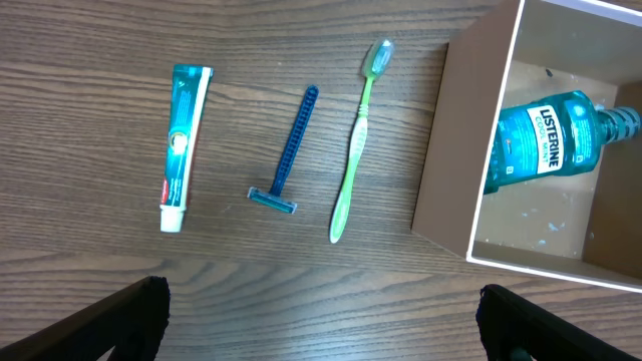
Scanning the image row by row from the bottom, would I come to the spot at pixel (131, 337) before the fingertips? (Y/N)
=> Y
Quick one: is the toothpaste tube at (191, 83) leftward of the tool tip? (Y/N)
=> Y
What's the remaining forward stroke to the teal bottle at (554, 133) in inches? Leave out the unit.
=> 7.7
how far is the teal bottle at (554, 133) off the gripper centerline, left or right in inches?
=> right by 7.9
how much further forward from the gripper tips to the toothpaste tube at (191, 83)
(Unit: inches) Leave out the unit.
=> 8.5
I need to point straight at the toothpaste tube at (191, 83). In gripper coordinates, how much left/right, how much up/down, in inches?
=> left by 4.4 and up by 1.0
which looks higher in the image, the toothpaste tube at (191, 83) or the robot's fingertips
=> the toothpaste tube at (191, 83)
